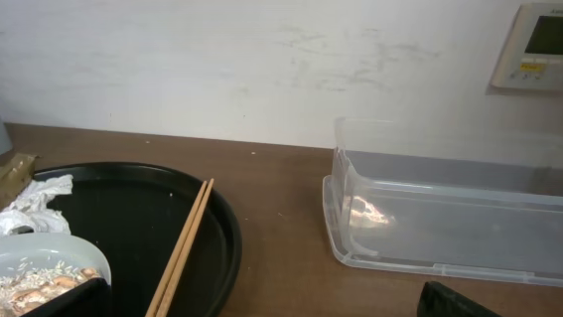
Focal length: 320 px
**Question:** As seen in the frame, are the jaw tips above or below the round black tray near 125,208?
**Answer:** below

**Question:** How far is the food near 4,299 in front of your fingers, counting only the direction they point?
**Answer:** around 13.1 centimetres

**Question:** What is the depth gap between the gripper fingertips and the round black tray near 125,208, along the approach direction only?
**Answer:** around 28.9 centimetres

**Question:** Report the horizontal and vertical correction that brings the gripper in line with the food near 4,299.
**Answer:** 22.2 centimetres to the left, 13.7 centimetres down

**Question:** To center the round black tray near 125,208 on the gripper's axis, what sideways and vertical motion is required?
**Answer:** 18.0 centimetres to the left, 13.7 centimetres down

